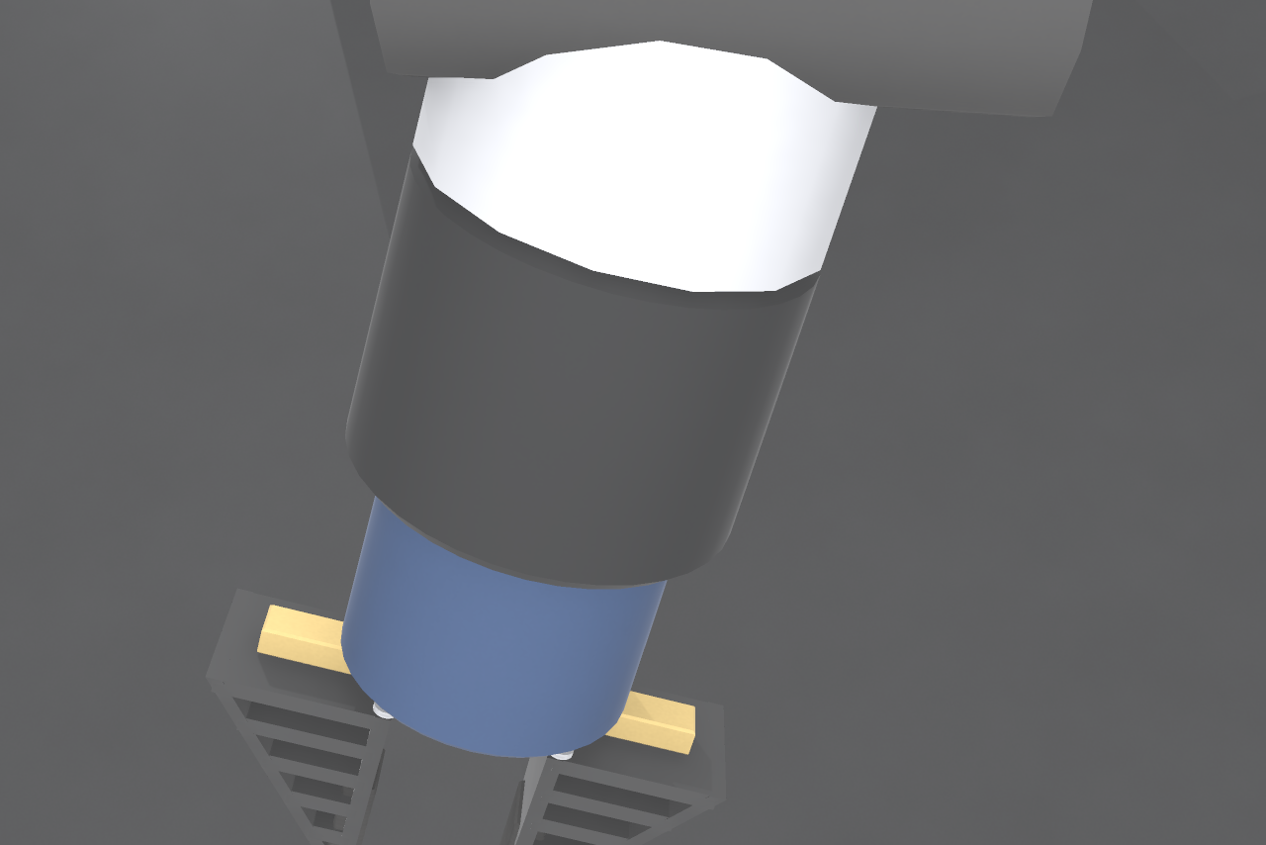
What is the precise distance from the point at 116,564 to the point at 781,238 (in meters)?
0.440

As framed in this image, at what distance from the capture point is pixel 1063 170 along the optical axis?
0.804 m

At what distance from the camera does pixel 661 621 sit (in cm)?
70.5

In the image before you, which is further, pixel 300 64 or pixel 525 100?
pixel 300 64

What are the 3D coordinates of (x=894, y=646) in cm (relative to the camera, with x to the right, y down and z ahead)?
(9.0, 7.7, 70.1)

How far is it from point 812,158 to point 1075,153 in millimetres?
509

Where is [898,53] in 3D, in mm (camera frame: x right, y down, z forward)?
(40, -55, 304)

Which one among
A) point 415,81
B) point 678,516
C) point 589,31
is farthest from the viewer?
point 415,81

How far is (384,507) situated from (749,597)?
349 mm

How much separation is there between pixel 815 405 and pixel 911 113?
143 mm

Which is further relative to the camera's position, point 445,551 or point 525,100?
point 445,551

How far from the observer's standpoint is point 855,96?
1.044 ft

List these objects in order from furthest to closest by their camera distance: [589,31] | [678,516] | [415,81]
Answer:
[415,81] > [678,516] > [589,31]

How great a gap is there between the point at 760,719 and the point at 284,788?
304 millimetres

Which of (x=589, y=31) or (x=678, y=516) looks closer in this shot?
(x=589, y=31)

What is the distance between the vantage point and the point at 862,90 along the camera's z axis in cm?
31.6

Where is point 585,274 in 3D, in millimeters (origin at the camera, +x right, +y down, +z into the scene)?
(-8, -24, 326)

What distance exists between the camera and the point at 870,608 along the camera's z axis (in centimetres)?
70.8

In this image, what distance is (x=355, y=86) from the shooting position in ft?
2.688

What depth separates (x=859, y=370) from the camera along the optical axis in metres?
0.756

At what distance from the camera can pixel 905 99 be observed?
1.043ft

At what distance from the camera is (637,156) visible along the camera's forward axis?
31.5 cm
